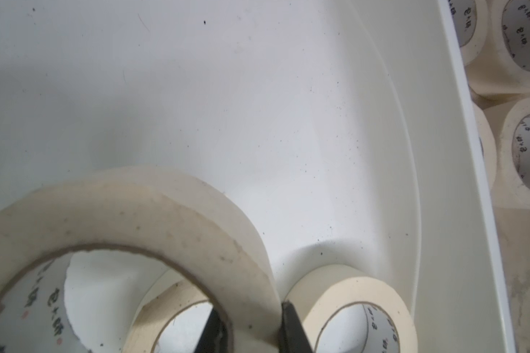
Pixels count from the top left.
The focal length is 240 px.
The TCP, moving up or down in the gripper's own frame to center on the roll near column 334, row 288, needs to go 2.7 in down.
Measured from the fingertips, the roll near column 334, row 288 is 4.6 in away.
